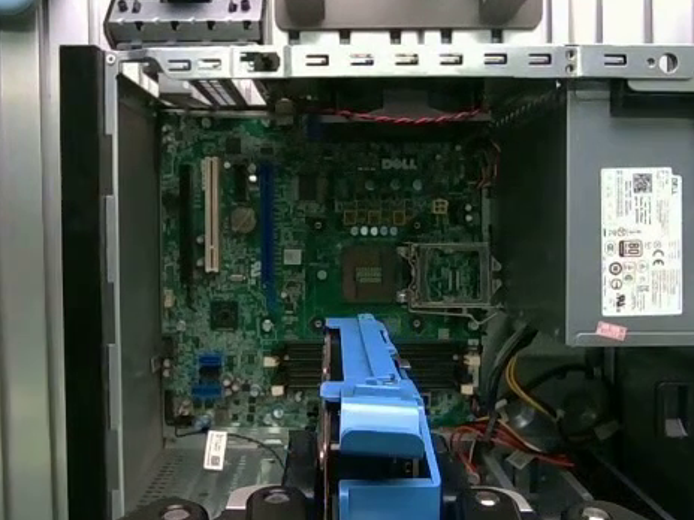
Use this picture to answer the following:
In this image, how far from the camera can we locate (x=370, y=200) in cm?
44.7

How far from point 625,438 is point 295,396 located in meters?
0.249

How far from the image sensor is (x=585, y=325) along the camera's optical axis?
0.315 metres

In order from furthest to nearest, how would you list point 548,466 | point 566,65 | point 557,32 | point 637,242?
point 557,32
point 548,466
point 637,242
point 566,65

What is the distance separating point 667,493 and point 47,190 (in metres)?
0.491

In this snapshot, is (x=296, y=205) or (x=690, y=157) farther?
(x=296, y=205)

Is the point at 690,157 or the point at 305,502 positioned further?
the point at 690,157

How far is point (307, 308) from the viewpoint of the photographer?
0.452 metres

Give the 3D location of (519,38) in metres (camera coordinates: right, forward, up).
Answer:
(0.135, 0.458, 0.174)

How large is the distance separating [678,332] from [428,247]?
0.178 metres

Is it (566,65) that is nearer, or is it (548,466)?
(566,65)

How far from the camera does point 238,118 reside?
0.439m

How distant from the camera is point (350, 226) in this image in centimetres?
44.8

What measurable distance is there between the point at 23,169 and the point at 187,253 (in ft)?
0.503

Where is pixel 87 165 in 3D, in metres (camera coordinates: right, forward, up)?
(-0.129, 0.288, 0.047)

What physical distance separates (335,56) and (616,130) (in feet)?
0.497

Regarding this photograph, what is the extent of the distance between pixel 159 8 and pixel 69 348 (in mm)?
193

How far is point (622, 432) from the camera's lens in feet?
1.499

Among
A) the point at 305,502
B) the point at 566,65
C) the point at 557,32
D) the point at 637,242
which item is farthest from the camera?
the point at 557,32

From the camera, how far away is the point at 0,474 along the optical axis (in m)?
0.474

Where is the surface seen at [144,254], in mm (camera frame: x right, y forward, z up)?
(-143, 413, 4)

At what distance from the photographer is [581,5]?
460 mm

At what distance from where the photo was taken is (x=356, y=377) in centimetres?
16.3
